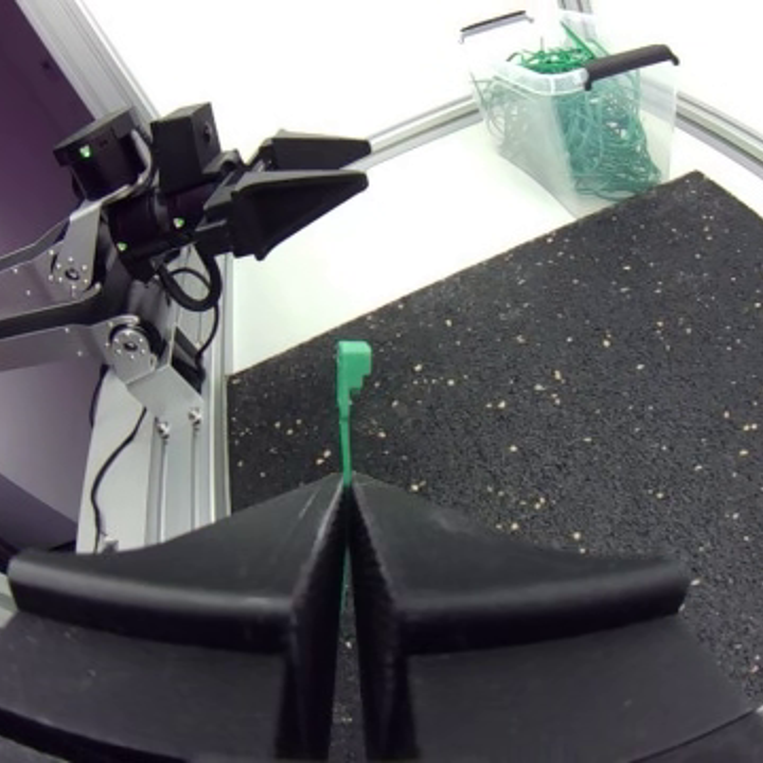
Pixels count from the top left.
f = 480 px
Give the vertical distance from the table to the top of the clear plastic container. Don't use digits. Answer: Seventeen centimetres
